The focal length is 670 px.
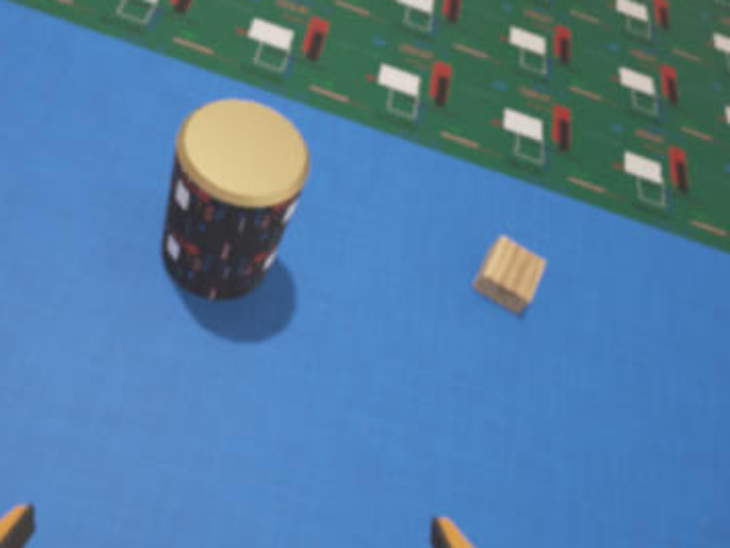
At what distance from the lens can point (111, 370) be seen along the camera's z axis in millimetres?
383

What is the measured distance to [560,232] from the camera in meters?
0.572

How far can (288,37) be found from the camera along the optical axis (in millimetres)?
1738

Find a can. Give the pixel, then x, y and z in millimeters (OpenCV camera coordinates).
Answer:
[230, 198], at (-70, -38, 344)

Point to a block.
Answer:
[509,274]

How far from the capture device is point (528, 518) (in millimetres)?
429

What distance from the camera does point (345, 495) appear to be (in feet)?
1.294

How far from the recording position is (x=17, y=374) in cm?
36.2

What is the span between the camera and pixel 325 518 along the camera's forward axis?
1.257ft

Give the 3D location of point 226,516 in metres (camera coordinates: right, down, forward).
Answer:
(-0.078, 0.137, 0.363)

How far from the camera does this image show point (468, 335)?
48.7 centimetres
